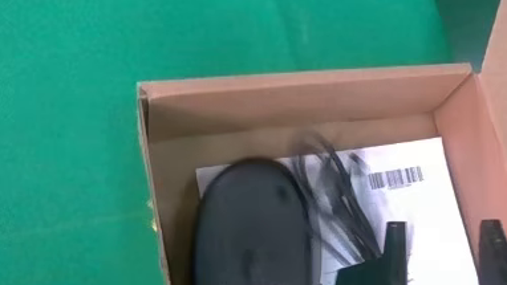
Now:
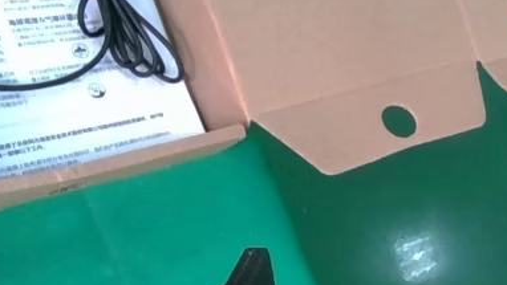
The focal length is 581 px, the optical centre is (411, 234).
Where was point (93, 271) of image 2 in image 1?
out of view
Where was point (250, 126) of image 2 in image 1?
out of view
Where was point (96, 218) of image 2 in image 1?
out of view
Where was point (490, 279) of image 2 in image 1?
out of view
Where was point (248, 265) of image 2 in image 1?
on the gripper
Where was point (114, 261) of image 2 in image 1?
out of view
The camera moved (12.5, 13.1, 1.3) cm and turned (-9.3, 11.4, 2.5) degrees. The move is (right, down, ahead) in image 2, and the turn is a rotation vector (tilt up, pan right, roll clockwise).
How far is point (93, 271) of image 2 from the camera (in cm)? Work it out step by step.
Same point in image 1: out of view, so can't triangulate
Estimated depth ≈ 29.7 cm
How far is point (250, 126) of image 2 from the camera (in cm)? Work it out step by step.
Same point in image 1: out of view, so can't triangulate
Estimated depth ≈ 30.4 cm
